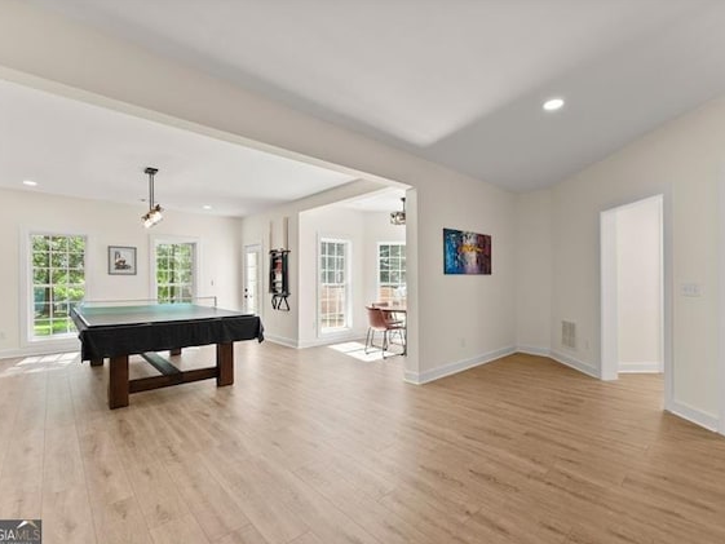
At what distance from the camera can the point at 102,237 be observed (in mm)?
6449

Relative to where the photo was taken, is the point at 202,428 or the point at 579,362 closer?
the point at 202,428

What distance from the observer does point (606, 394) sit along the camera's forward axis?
3576mm

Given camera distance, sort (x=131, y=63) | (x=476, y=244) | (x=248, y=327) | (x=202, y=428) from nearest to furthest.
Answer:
(x=131, y=63) < (x=202, y=428) < (x=248, y=327) < (x=476, y=244)

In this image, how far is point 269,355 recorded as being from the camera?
5.67 m

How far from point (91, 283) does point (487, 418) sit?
6.76 meters

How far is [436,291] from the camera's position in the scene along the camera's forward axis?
4313 mm

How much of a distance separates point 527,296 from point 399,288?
2637mm

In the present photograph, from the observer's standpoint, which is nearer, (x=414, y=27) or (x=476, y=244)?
(x=414, y=27)

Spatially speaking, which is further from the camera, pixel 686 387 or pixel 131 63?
pixel 686 387

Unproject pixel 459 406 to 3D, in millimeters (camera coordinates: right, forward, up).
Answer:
(931, 3326, -1278)

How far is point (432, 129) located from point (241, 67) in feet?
5.86

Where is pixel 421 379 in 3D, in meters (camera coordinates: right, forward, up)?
(0.70, 4.08, -1.25)

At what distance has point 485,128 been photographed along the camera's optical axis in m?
3.36

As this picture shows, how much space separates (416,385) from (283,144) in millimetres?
2886

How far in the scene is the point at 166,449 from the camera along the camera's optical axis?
8.50 ft

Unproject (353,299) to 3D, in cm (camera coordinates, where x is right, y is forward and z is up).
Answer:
(-17, 731, -56)

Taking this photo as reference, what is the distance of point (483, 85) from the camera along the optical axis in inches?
103

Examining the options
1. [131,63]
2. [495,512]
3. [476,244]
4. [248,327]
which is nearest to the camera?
[495,512]

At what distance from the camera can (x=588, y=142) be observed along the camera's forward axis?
3.65 m

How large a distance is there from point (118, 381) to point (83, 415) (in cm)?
35

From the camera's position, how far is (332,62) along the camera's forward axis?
233 cm

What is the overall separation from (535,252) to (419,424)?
3.68m
